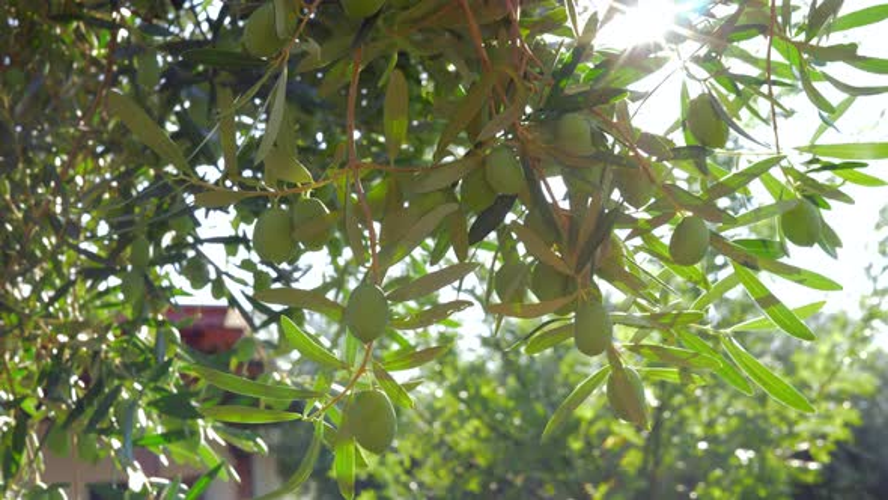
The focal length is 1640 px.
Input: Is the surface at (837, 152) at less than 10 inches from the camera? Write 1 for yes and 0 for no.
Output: 0
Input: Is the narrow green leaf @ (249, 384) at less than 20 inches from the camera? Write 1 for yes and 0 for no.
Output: 0
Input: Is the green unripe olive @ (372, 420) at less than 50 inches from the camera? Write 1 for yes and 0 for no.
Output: 1
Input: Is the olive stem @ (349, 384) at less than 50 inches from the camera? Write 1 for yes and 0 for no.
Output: 1
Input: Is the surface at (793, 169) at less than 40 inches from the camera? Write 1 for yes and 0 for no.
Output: 1
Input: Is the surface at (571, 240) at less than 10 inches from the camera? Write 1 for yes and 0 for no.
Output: 0
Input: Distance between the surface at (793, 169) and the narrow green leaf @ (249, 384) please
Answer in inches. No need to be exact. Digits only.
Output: 9
